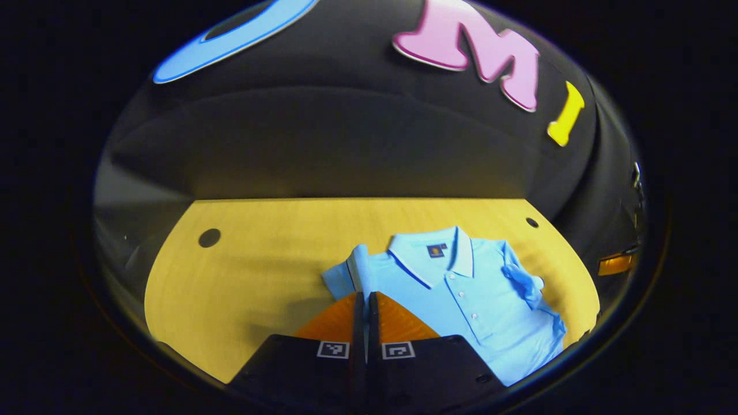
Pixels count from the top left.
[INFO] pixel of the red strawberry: not in the image
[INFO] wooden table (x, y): [253, 276]
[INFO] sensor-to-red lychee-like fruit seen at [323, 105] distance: not visible
